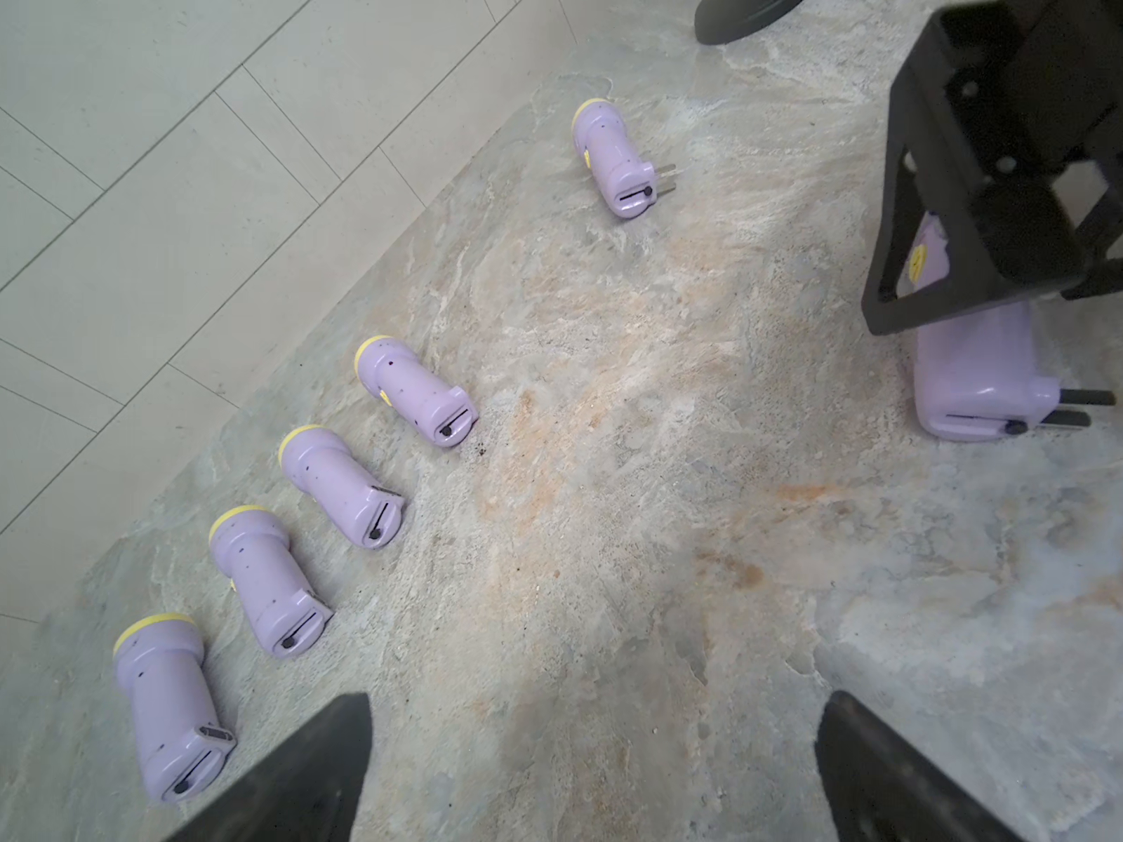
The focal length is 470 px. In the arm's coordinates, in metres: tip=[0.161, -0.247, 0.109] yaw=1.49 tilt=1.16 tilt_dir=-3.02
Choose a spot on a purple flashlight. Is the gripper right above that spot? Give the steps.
Purple flashlight: pixel (424, 398)
Spot straight below the gripper: (719, 756)
Gap right in the image ≈ -0.154 m
Gap up in the image ≈ 0.190 m
Image right, in the arm's axes = (cos(yaw), sin(yaw)) = (cos(1.49), sin(1.49)) = (0.081, 0.997)
Image up, in the arm's axes = (-sin(yaw), cos(yaw)) = (-0.997, 0.081)
Move = gap right × image right + gap up × image up = -0.154 × (0.081, 0.997) + 0.190 × (-0.997, 0.081) = (-0.202, -0.138) m
Target = tip + move = (0.161, -0.247) + (-0.202, -0.138) = (-0.041, -0.385) m
Distance to move = √((-0.202)² + (-0.138)²) = 0.245 m
Lined up (within 0.02 m)? 0.245 ≥ 0.02, so no
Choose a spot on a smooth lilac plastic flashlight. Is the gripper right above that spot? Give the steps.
Smooth lilac plastic flashlight: pixel (363, 506)
Spot straight below the gripper: (719, 756)
Gap right in the image ≈ -0.189 m
Gap up in the image ≈ 0.126 m
Image right, in the arm's axes = (cos(yaw), sin(yaw)) = (cos(1.49), sin(1.49)) = (0.081, 0.997)
Image up, in the arm's axes = (-sin(yaw), cos(yaw)) = (-0.997, 0.081)
Move = gap right × image right + gap up × image up = -0.189 × (0.081, 0.997) + 0.126 × (-0.997, 0.081) = (-0.141, -0.178) m
Target = tip + move = (0.161, -0.247) + (-0.141, -0.178) = (0.020, -0.425) m
Distance to move = √((-0.141)² + (-0.178)²) = 0.227 m
Lined up (within 0.02 m)? 0.227 ≥ 0.02, so no
